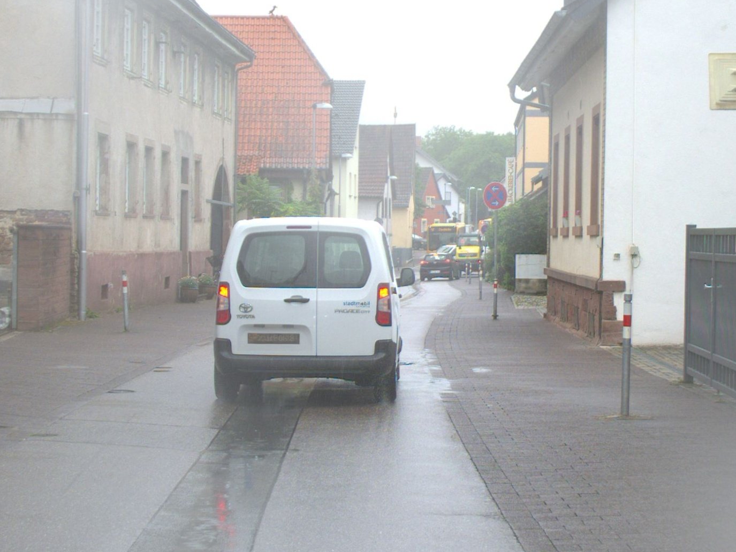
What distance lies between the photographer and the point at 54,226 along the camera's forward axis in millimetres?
29177

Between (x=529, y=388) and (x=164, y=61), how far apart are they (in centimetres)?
2304

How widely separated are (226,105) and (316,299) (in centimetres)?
3332

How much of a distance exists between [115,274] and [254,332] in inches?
728

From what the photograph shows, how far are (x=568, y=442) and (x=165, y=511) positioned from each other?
4692mm

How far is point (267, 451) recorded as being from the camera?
1717 cm

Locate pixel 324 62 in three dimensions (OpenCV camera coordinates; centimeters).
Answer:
(-160, -781, 6765)

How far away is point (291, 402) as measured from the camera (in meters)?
17.1

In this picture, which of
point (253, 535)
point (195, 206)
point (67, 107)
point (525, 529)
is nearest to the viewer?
point (525, 529)

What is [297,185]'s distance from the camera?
64813 mm

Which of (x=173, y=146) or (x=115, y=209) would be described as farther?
(x=173, y=146)

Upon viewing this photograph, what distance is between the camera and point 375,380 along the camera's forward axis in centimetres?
1753

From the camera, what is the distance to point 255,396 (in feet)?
57.0

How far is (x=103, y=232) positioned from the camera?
33311 mm

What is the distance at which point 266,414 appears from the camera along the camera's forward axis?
56.4 feet

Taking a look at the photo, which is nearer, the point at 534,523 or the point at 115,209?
the point at 534,523

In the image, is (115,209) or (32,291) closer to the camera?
(32,291)

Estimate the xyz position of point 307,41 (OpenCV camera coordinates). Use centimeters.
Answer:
(-225, -867, 6832)

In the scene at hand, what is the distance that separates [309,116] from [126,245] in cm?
3005

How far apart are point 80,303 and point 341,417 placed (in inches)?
643

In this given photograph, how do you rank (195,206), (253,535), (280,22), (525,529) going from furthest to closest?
(280,22) > (195,206) > (253,535) > (525,529)

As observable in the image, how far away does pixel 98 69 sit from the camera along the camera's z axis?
33.8m

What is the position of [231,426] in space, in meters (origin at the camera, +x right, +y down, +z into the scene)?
(-1.28, 1.40, 17.15)
